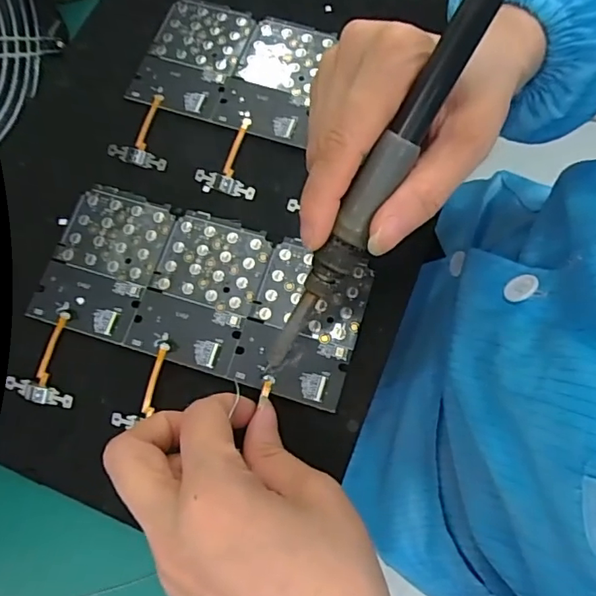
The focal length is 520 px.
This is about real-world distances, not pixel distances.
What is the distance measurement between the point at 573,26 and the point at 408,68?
0.109 meters

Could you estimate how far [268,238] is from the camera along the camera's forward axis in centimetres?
27.4

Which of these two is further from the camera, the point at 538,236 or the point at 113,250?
the point at 538,236

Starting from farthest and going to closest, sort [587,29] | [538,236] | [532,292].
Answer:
[538,236]
[532,292]
[587,29]

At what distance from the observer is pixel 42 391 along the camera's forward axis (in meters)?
0.255

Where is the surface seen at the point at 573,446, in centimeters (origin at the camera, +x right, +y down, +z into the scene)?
(10.3, 5.6, 19.4)

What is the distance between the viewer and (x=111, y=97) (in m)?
0.308

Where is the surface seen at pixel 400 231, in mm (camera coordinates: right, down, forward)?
(40, -26, 203)

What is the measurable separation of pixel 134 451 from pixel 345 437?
99mm

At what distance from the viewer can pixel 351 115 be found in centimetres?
19.3

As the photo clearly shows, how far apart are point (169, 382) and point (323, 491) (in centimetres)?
9.9

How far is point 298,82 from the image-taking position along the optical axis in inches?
11.88

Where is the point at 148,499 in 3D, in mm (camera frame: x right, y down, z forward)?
(-54, 73, 186)

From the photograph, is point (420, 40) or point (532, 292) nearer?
point (420, 40)

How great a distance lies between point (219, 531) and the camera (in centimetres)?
16.9

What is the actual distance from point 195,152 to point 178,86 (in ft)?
0.150

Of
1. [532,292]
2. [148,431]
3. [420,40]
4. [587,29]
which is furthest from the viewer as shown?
[532,292]

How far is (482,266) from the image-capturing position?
337 mm

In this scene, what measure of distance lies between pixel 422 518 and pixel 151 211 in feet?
0.871

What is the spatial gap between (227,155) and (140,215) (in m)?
0.059

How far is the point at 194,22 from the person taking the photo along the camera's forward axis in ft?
1.037

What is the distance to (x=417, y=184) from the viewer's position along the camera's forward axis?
197 millimetres

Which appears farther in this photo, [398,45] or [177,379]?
[177,379]
